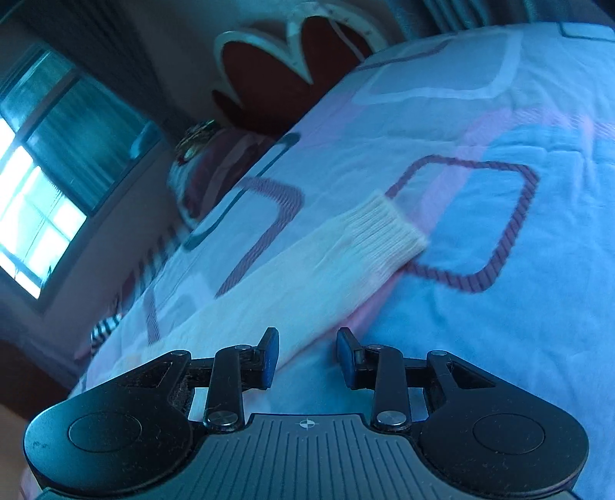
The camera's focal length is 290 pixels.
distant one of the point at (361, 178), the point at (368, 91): the point at (368, 91)
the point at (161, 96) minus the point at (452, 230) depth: 123.1 centimetres
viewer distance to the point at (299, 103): 101.5 centimetres
